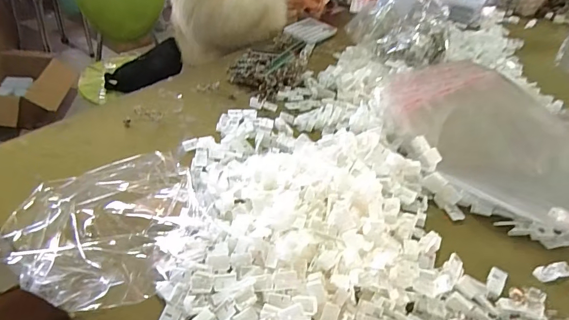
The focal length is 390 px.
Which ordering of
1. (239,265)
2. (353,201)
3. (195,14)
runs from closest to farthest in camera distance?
(239,265), (353,201), (195,14)

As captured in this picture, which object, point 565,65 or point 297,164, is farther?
point 565,65

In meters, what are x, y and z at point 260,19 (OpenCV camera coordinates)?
(-0.071, -0.368, 1.081)

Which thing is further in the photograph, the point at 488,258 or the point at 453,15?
the point at 453,15

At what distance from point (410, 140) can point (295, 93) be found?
0.843ft

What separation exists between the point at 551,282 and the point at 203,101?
638 mm

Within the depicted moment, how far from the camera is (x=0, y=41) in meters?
1.899

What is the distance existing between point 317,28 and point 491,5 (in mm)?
709

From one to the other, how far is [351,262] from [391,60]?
506mm

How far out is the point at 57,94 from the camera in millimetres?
1769

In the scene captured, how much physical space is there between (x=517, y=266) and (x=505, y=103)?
376mm

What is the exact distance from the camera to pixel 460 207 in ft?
2.190

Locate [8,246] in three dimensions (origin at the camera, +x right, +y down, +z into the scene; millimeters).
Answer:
(-314, 97, 401)

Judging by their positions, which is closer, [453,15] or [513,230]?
[513,230]

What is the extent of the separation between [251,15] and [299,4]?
5.26 inches

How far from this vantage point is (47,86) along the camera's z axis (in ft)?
5.664

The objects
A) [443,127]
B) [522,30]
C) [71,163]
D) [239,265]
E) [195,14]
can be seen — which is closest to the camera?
[239,265]

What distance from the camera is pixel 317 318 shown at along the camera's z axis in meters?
0.437

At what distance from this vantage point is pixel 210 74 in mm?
891

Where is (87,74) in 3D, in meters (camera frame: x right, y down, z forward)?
(-0.687, -0.299, 1.321)

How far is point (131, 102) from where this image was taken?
0.733 metres

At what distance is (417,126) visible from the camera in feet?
2.529

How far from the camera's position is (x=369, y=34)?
3.031 ft
